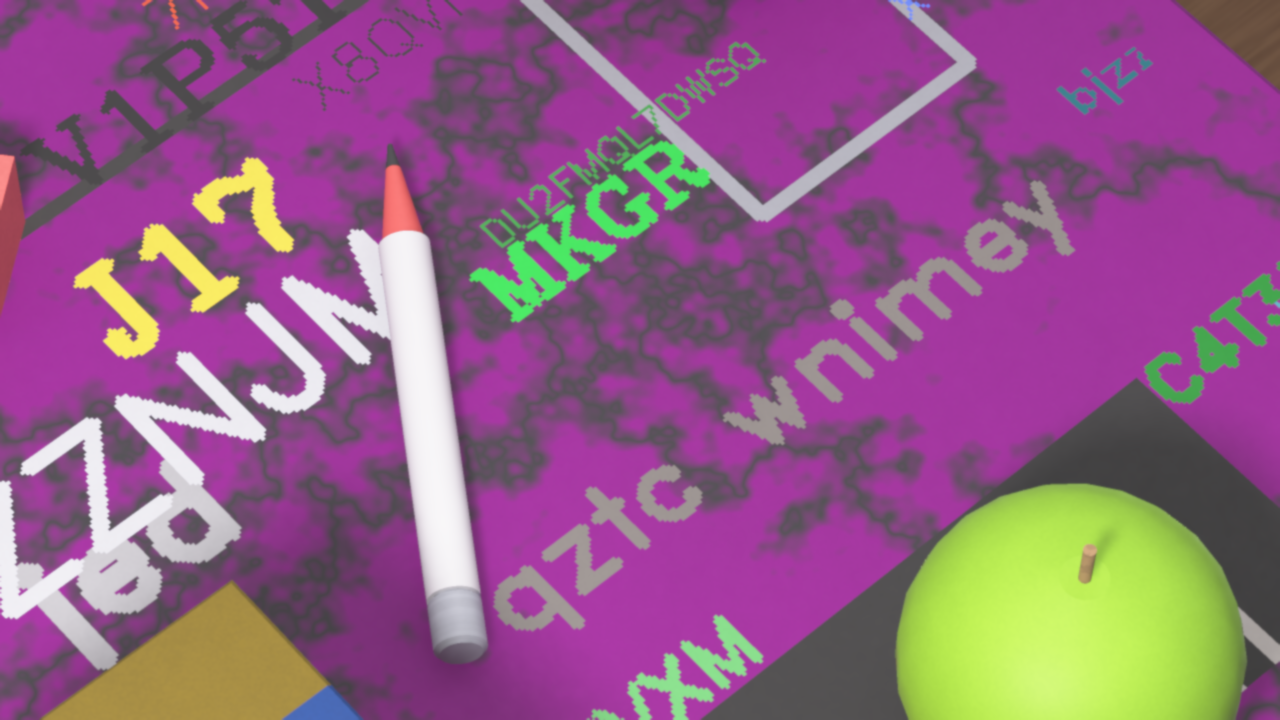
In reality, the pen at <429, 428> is 1.0 centimeters wide.
